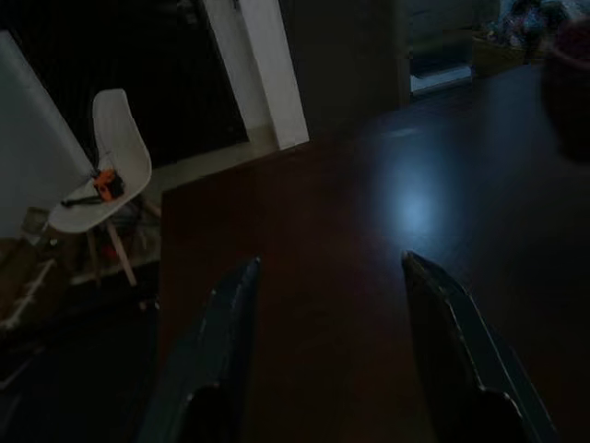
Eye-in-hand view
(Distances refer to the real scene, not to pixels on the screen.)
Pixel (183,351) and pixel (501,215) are 15 in apart.
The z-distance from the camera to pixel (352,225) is 16 in.
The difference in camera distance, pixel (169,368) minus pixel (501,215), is -12 in.
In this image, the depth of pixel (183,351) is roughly 3 in.
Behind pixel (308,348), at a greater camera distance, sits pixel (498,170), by 5 in.
